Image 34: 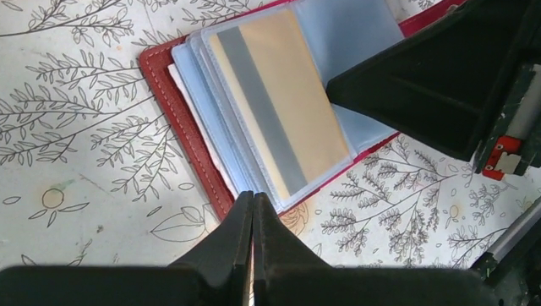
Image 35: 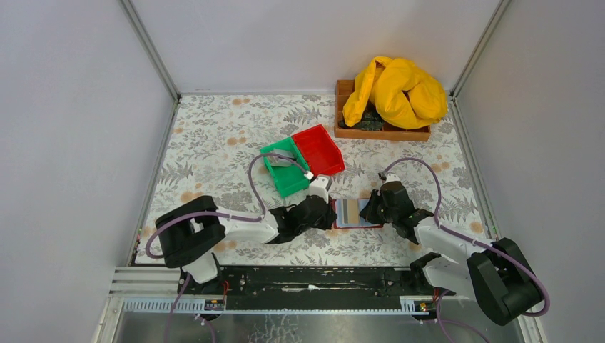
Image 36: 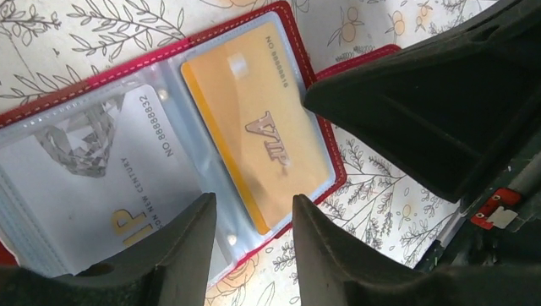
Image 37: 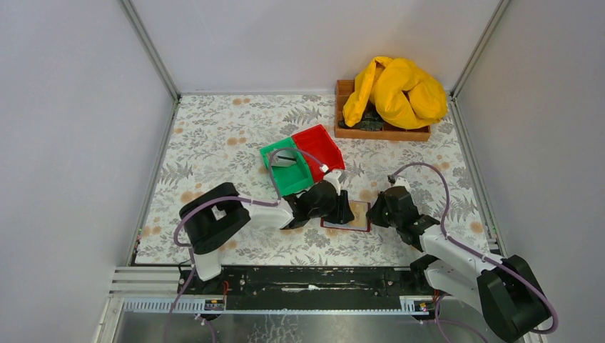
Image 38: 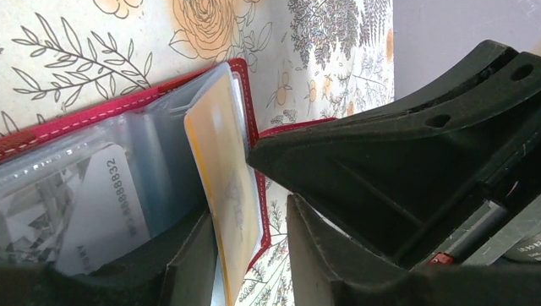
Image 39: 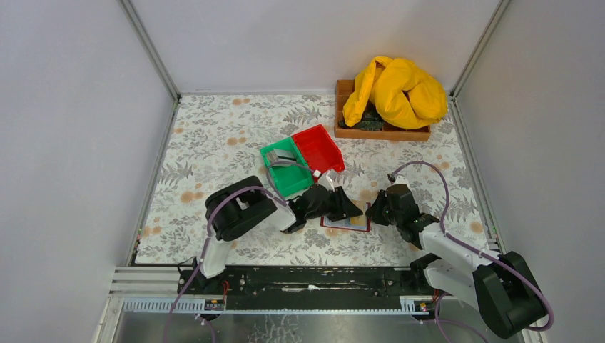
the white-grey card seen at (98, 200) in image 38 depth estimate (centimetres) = 9.5
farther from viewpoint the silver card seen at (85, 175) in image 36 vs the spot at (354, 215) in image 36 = spot at (354, 215) in image 36
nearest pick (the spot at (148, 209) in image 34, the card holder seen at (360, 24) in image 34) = spot at (148, 209) in image 34
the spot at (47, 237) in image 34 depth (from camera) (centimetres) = 14.8
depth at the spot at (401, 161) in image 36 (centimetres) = 16.0
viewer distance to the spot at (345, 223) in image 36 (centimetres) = 22.0
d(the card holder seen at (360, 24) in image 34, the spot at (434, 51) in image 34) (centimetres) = 6.2
